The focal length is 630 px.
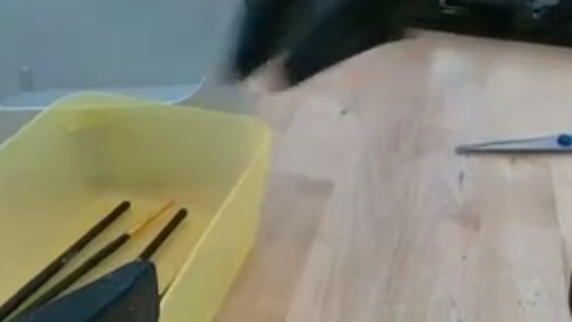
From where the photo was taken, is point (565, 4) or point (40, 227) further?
point (565, 4)

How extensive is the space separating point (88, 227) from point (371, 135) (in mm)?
206

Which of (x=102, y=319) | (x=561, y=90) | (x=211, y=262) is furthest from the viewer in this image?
(x=561, y=90)

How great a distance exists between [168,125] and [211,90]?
0.034 metres

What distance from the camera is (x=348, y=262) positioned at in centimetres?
34.7

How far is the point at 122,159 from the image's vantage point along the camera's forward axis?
14.80 inches

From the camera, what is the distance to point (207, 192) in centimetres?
37.2

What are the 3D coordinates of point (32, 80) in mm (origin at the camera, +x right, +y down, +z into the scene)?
(-195, -62, 492)

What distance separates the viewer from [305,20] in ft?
0.839

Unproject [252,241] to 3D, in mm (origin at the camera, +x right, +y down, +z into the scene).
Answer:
(-18, 44, 349)

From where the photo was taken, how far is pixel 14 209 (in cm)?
32.6

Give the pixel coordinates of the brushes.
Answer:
[104, 262]

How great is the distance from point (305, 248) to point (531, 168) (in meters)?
0.177

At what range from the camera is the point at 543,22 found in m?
0.604

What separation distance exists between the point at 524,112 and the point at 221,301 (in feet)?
0.986

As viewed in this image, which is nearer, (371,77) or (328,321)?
(328,321)

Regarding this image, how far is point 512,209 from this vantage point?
0.387 meters

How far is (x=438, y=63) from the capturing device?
1.843 ft
